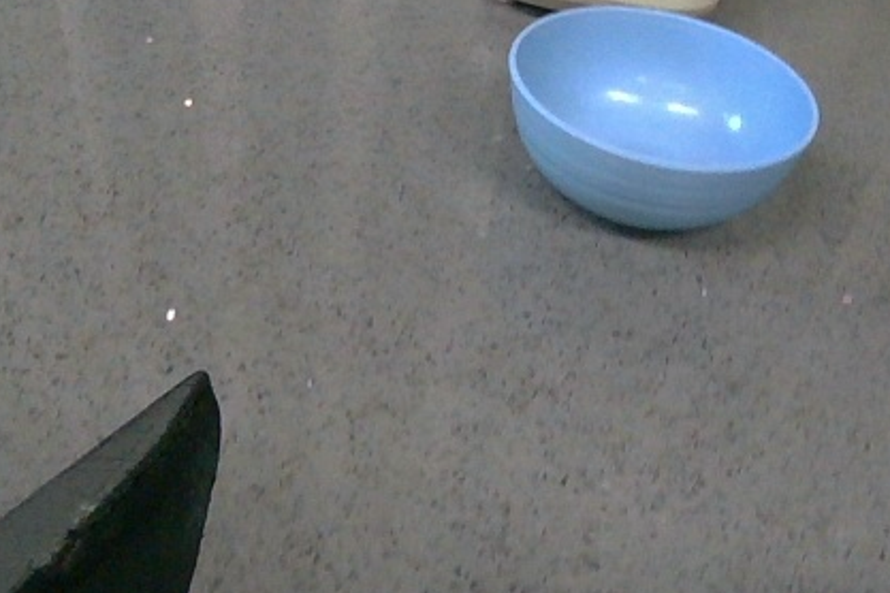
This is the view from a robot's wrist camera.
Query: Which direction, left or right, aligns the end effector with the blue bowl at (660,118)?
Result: right
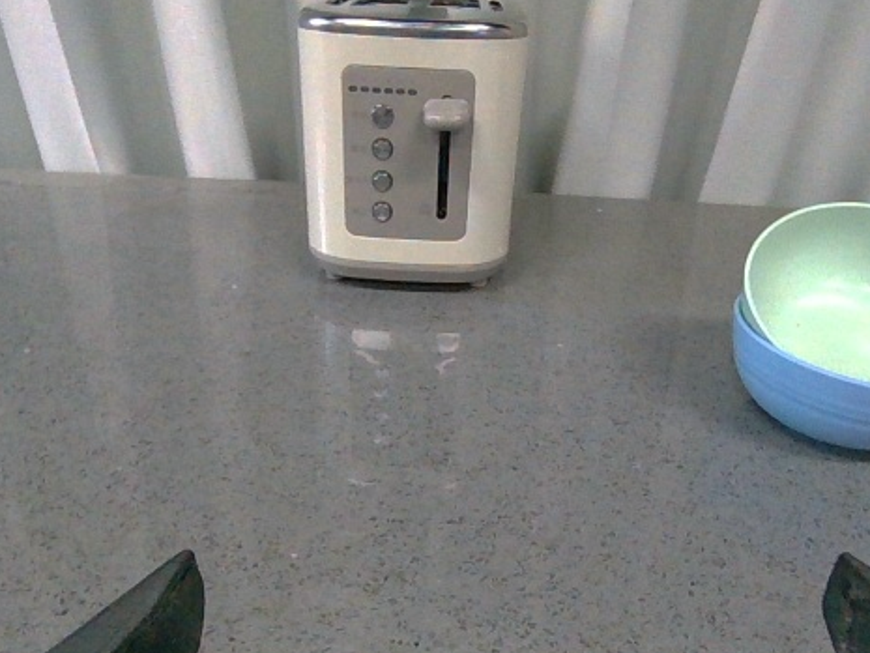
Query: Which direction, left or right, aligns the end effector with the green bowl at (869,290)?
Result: right
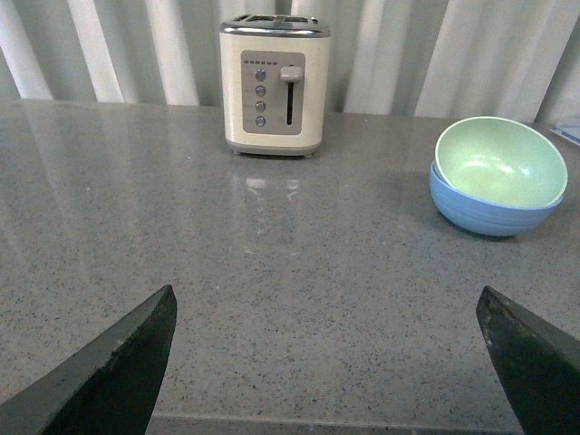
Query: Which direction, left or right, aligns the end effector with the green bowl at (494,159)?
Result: right
